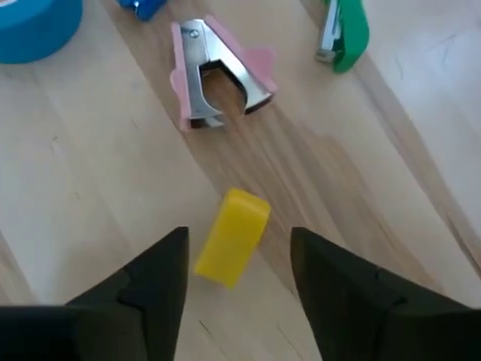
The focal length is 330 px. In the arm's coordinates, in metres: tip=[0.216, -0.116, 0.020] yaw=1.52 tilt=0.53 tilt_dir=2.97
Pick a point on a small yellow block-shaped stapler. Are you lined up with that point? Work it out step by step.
Small yellow block-shaped stapler: pixel (231, 236)
Spot straight below the gripper: (236, 240)
Gap right in the picture ≈ -0.001 m
Gap up in the picture ≈ 0.001 m
Picture right, in the arm's axes = (cos(yaw), sin(yaw)) = (cos(1.52), sin(1.52)) = (0.051, 0.999)
Picture up, in the arm's axes = (-sin(yaw), cos(yaw)) = (-0.999, 0.051)
Move = gap right × picture right + gap up × picture up = -0.001 × (0.051, 0.999) + 0.001 × (-0.999, 0.051) = (-0.001, -0.001) m
Goal = tip + move = (0.216, -0.116) + (-0.001, -0.001) = (0.215, -0.117) m
Length of the move = √((-0.001)² + (-0.001)²) = 0.001 m
Lined up (within 0.02 m)? 0.001 < 0.02, so yes
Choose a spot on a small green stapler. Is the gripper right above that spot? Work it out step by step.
Small green stapler: pixel (343, 32)
Spot straight below the gripper: (236, 240)
Gap right in the picture ≈ 0.051 m
Gap up in the picture ≈ 0.094 m
Picture right, in the arm's axes = (cos(yaw), sin(yaw)) = (cos(1.52), sin(1.52)) = (0.051, 0.999)
Picture up, in the arm's axes = (-sin(yaw), cos(yaw)) = (-0.999, 0.051)
Move = gap right × picture right + gap up × picture up = 0.051 × (0.051, 0.999) + 0.094 × (-0.999, 0.051) = (-0.091, 0.056) m
Goal = tip + move = (0.216, -0.116) + (-0.091, 0.056) = (0.125, -0.060) m
Length of the move = √((-0.091)² + 0.056²) = 0.107 m
Lined up (within 0.02 m)? 0.107 ≥ 0.02, so no
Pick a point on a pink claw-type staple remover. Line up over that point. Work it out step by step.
Pink claw-type staple remover: pixel (194, 60)
Spot straight below the gripper: (236, 240)
Gap right in the picture ≈ -0.016 m
Gap up in the picture ≈ 0.077 m
Picture right, in the arm's axes = (cos(yaw), sin(yaw)) = (cos(1.52), sin(1.52)) = (0.051, 0.999)
Picture up, in the arm's axes = (-sin(yaw), cos(yaw)) = (-0.999, 0.051)
Move = gap right × picture right + gap up × picture up = -0.016 × (0.051, 0.999) + 0.077 × (-0.999, 0.051) = (-0.078, -0.012) m
Goal = tip + move = (0.216, -0.116) + (-0.078, -0.012) = (0.138, -0.128) m
Length of the move = √((-0.078)² + (-0.012)²) = 0.079 m
Lined up to begin with (within 0.02 m)? 0.079 ≥ 0.02, so no
